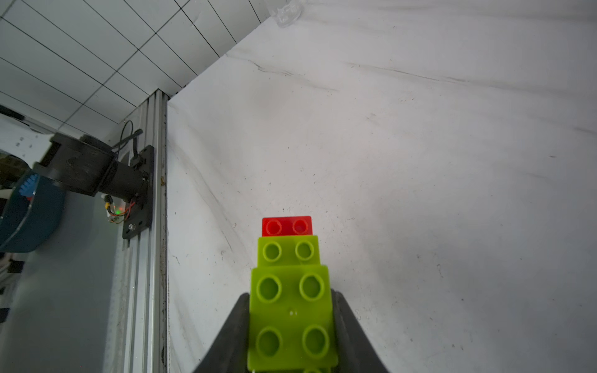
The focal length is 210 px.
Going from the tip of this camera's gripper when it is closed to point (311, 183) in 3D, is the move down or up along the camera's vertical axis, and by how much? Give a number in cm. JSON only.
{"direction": "up", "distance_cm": 5.4}

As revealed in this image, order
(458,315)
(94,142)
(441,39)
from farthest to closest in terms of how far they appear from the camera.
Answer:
(94,142) > (441,39) > (458,315)

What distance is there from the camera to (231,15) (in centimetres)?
51.6

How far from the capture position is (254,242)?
11.13 inches

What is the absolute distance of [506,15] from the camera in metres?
0.246

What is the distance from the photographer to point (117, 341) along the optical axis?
1.051 feet

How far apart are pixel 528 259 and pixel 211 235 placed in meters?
0.348

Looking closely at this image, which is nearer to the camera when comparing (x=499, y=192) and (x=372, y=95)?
(x=499, y=192)

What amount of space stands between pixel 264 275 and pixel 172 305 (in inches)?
11.45

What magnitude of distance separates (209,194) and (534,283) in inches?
15.04

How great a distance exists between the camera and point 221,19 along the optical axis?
517 millimetres

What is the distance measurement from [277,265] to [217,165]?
0.977 ft

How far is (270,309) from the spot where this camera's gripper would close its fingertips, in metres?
0.011

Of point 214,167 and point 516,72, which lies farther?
point 214,167

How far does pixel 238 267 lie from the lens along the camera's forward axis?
27.9 cm

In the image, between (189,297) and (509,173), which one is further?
(189,297)

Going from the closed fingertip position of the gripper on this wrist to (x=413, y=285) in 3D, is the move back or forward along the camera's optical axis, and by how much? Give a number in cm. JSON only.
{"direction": "forward", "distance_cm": 9.8}

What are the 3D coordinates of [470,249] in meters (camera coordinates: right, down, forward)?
(0.160, 0.052, 0.185)

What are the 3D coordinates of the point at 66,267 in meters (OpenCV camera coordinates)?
(-0.493, 0.168, 0.459)

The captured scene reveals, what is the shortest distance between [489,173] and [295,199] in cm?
20.2

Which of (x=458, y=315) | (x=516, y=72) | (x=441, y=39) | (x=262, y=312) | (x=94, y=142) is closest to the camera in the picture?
(x=262, y=312)

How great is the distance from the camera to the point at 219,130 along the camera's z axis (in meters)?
0.405

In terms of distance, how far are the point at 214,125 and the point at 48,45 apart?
1.322 feet

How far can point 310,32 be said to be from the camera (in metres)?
0.393

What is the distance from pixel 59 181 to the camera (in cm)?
31.6

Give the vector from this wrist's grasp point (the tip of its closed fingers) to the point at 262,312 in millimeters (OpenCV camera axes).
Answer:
(-12, -1, -7)

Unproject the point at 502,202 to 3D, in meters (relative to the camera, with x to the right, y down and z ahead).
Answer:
(0.190, 0.013, 0.187)
